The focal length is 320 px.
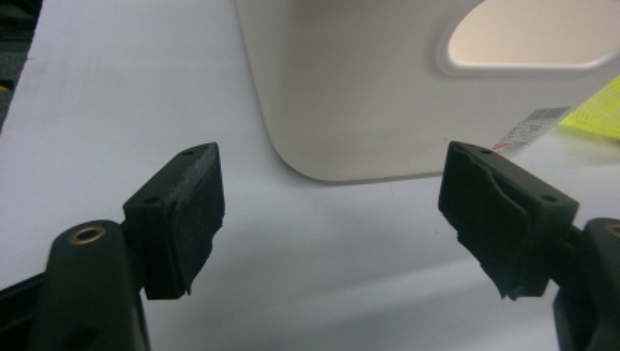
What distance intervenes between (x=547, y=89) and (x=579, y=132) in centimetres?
17.7

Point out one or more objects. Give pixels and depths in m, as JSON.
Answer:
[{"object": "white plastic bin", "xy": [410, 81], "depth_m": 0.111}]

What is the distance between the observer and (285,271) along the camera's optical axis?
144 millimetres

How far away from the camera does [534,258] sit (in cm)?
7.4

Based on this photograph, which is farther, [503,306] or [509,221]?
[503,306]

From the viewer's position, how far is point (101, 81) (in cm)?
18.8

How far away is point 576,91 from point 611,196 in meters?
0.13

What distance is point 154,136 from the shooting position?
17.3cm

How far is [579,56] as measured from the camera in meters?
0.13

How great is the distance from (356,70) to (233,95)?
0.383ft

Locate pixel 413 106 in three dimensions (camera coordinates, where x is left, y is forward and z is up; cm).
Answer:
(-4.0, 12.4, 2.7)

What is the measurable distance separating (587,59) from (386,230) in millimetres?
115

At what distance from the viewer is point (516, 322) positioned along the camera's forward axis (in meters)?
0.15

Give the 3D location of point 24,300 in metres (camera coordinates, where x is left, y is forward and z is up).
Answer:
(0.056, 0.062, -0.024)

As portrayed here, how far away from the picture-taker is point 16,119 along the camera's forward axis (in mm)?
162

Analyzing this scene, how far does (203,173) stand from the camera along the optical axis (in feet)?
0.30

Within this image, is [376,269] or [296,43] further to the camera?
[376,269]
